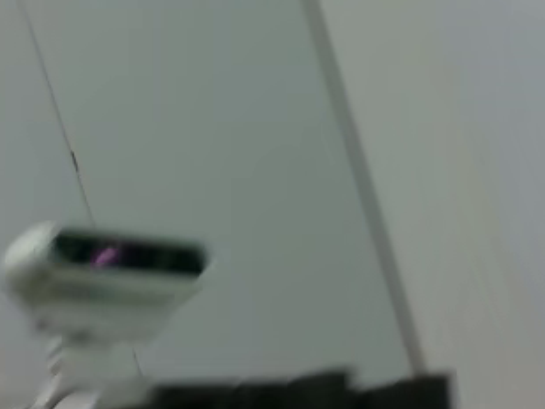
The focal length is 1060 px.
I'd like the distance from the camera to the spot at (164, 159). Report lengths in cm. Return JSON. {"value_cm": 144}
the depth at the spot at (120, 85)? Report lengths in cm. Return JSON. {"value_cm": 143}
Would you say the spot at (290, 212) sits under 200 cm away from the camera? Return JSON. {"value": true}
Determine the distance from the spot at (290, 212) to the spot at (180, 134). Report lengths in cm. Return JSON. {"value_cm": 18}
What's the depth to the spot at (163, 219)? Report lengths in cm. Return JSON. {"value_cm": 144}
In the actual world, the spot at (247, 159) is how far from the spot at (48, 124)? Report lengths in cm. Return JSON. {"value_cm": 27}
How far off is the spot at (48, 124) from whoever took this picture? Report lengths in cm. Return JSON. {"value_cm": 142}
